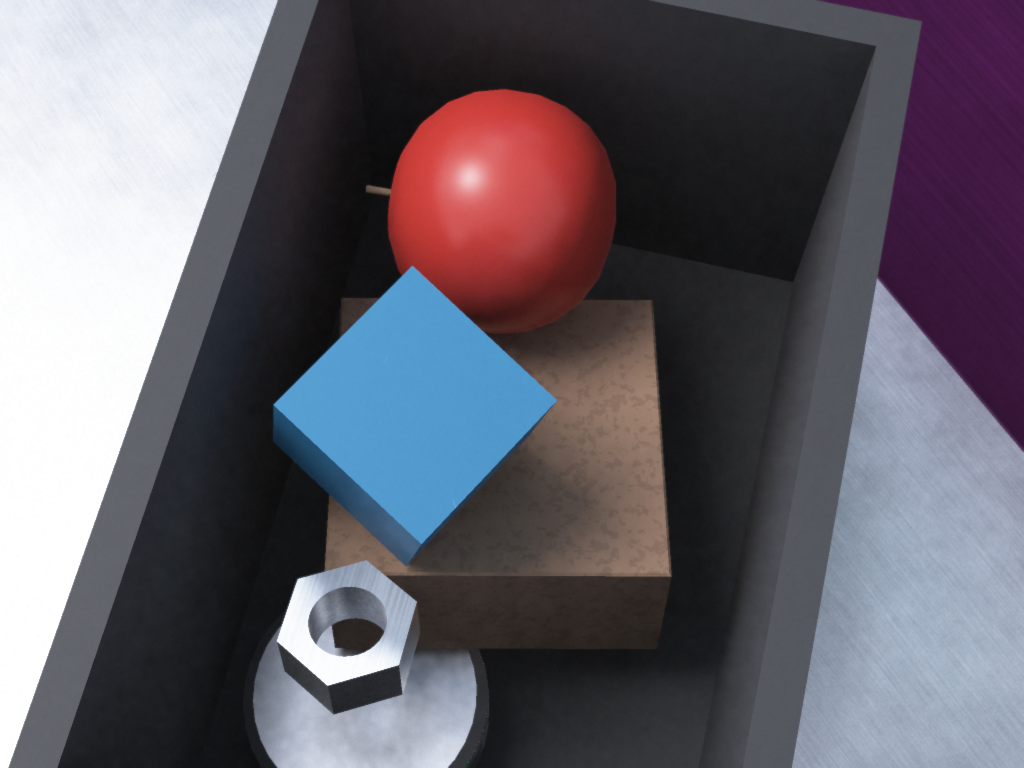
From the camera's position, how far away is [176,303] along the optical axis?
19.76 inches

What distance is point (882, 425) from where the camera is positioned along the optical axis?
0.671 metres

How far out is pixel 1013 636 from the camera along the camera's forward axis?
638mm

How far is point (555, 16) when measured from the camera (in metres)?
0.564

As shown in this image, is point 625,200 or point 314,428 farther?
point 625,200

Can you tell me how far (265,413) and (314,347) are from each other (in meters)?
0.063

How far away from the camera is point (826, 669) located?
24.92 inches

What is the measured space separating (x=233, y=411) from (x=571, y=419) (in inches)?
4.49

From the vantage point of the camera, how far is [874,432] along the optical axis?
670 millimetres

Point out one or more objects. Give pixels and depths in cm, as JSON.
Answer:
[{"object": "cube", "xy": [408, 415], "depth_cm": 49.9}]

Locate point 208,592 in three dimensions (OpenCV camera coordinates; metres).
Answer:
(-0.101, 0.070, 0.572)

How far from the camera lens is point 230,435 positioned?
55.5 centimetres

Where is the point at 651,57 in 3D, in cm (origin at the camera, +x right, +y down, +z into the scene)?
(4.7, -10.9, 57.2)

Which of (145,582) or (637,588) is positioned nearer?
(145,582)

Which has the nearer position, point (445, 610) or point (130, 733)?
point (130, 733)

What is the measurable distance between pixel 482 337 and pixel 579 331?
101 mm

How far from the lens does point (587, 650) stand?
63.2cm

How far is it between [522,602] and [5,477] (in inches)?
8.83
